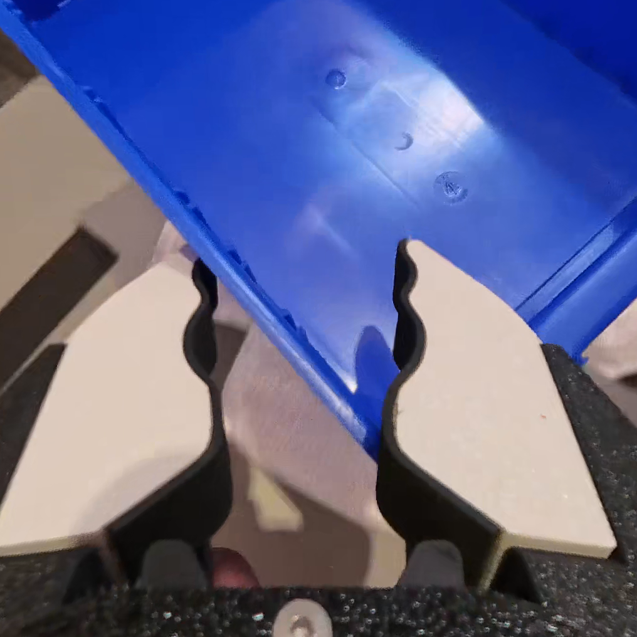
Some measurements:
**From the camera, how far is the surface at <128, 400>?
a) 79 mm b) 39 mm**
a

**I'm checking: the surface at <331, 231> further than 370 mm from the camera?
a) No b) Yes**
a

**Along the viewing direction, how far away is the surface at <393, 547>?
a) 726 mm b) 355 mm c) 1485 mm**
b

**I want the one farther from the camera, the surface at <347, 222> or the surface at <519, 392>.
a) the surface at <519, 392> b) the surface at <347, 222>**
b

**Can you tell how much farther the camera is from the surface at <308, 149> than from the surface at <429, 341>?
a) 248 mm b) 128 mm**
b

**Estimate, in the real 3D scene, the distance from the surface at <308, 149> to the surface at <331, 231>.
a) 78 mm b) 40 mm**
b

